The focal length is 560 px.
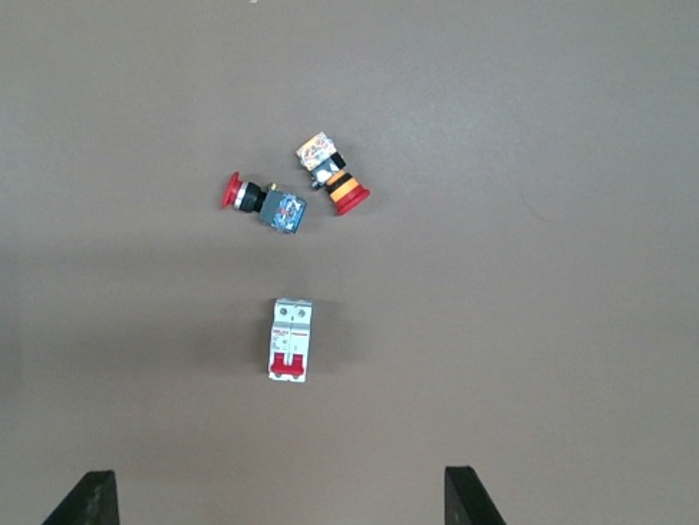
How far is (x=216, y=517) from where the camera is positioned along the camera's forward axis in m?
0.605

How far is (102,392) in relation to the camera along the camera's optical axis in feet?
1.893

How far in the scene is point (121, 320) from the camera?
0.567 m

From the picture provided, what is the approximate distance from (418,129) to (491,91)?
8.0 cm

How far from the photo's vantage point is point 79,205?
54.8 centimetres

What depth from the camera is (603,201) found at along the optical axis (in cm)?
57.7

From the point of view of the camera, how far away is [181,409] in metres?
0.584

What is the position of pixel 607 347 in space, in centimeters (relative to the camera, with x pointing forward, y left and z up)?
(60.0, -27.3, -9.1)

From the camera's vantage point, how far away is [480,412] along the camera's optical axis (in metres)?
0.603

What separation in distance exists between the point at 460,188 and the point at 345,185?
0.393 ft

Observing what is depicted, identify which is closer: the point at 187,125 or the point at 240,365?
the point at 187,125

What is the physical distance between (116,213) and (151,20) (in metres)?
0.190

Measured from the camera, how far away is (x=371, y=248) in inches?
22.46

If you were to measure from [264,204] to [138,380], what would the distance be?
237 millimetres

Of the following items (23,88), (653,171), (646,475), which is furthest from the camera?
(646,475)

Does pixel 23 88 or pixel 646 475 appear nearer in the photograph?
pixel 23 88

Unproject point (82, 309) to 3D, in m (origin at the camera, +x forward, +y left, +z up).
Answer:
(0.563, 0.279, -0.049)

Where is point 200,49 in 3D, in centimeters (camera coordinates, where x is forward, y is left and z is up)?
(53.4, 14.5, 20.7)

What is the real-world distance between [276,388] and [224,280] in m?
0.128

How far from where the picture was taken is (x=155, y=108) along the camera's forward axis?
1.768 ft

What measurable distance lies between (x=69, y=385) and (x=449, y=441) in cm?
41.5

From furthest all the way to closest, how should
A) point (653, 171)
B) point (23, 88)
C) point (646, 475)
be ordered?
point (646, 475) > point (653, 171) > point (23, 88)
